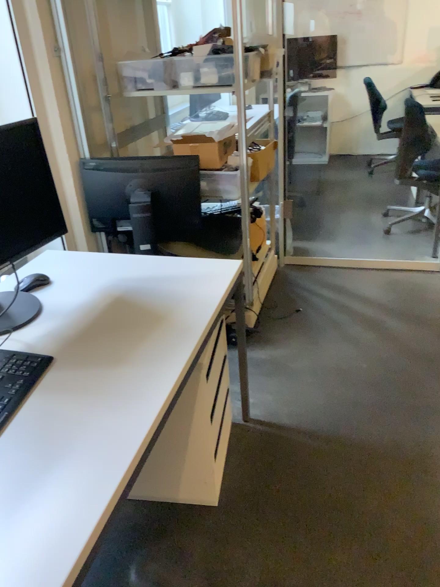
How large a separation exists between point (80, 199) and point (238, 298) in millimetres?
984

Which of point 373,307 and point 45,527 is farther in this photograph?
point 373,307

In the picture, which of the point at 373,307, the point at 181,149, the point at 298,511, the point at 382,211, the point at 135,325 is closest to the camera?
the point at 135,325

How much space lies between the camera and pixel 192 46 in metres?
2.33

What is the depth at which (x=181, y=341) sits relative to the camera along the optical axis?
1.29m

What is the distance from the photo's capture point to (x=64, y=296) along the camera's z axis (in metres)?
1.57

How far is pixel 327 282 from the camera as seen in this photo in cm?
311

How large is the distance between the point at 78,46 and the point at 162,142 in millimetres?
628

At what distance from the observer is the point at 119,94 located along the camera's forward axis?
2.61 m

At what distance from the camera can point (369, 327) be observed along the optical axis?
8.53 ft

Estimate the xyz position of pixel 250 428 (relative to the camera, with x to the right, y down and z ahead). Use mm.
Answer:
(125, 576, 1990)

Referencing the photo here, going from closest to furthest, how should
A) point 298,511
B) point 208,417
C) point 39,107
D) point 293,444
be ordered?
1. point 298,511
2. point 208,417
3. point 293,444
4. point 39,107

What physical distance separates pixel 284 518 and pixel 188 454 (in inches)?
15.4

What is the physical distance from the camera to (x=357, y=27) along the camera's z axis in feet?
8.65

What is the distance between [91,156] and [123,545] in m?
1.76

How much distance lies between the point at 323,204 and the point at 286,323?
2007mm

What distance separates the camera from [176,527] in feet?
5.31

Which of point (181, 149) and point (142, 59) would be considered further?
point (142, 59)

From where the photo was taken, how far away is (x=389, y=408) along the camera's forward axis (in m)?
2.04

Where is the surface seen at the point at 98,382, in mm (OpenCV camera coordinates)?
(-285, 226, 1157)

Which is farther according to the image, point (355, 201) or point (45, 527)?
point (355, 201)

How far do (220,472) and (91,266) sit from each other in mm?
891

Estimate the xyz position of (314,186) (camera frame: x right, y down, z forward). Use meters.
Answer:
(0.94, -1.00, 4.84)
